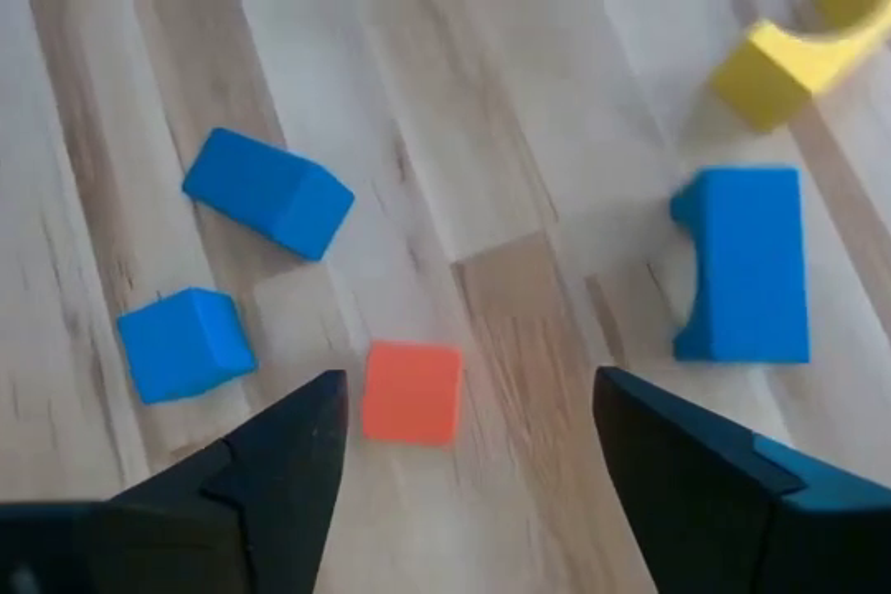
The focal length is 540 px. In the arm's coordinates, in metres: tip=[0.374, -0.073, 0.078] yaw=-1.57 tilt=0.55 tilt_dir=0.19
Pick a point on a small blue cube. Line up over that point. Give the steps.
Small blue cube: pixel (187, 347)
Spot straight below the gripper: (483, 391)
Error right in the image: about -0.095 m
Error up in the image: about 0.014 m
Image right, in the arm's axes = (cos(yaw), sin(yaw)) = (cos(-1.57), sin(-1.57)) = (0.001, -1.000)
Image up, in the arm's axes = (-sin(yaw), cos(yaw)) = (1.000, 0.001)
Move = error right * image right + error up * image up = -0.095 * (0.001, -1.000) + 0.014 * (1.000, 0.001) = (0.014, 0.095) m
Goal = tip + move = (0.374, -0.073) + (0.014, 0.095) = (0.388, 0.022) m
Length of the move = sqrt(0.014^2 + 0.095^2) = 0.096 m
Already lined up (within 0.02 m)? 0.096 >= 0.02, so no
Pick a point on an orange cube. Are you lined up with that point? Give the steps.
Orange cube: pixel (413, 372)
Spot straight below the gripper: (483, 391)
Error right in the image: about -0.021 m
Error up in the image: about 0.006 m
Image right, in the arm's axes = (cos(yaw), sin(yaw)) = (cos(-1.57), sin(-1.57)) = (0.001, -1.000)
Image up, in the arm's axes = (-sin(yaw), cos(yaw)) = (1.000, 0.001)
Move = error right * image right + error up * image up = -0.021 * (0.001, -1.000) + 0.006 * (1.000, 0.001) = (0.006, 0.021) m
Goal = tip + move = (0.374, -0.073) + (0.006, 0.021) = (0.380, -0.052) m
Length of the move = sqrt(0.006^2 + 0.021^2) = 0.022 m
Lined up (within 0.02 m)? 0.022 >= 0.02, so no
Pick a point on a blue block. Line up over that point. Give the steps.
Blue block: pixel (263, 187)
Spot straight below the gripper: (483, 391)
Error right in the image: about -0.076 m
Error up in the image: about 0.071 m
Image right, in the arm's axes = (cos(yaw), sin(yaw)) = (cos(-1.57), sin(-1.57)) = (0.001, -1.000)
Image up, in the arm's axes = (-sin(yaw), cos(yaw)) = (1.000, 0.001)
Move = error right * image right + error up * image up = -0.076 * (0.001, -1.000) + 0.071 * (1.000, 0.001) = (0.071, 0.076) m
Goal = tip + move = (0.374, -0.073) + (0.071, 0.076) = (0.445, 0.003) m
Length of the move = sqrt(0.071^2 + 0.076^2) = 0.104 m
Already lined up (within 0.02 m)? 0.104 >= 0.02, so no
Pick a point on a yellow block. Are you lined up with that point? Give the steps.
Yellow block: pixel (784, 66)
Spot straight below the gripper: (483, 391)
Error right in the image: about 0.098 m
Error up in the image: about 0.100 m
Image right, in the arm's axes = (cos(yaw), sin(yaw)) = (cos(-1.57), sin(-1.57)) = (0.001, -1.000)
Image up, in the arm's axes = (-sin(yaw), cos(yaw)) = (1.000, 0.001)
Move = error right * image right + error up * image up = 0.098 * (0.001, -1.000) + 0.100 * (1.000, 0.001) = (0.100, -0.098) m
Goal = tip + move = (0.374, -0.073) + (0.100, -0.098) = (0.474, -0.171) m
Length of the move = sqrt(0.100^2 + (-0.098)^2) = 0.140 m
Lined up (within 0.02 m)? 0.140 >= 0.02, so no
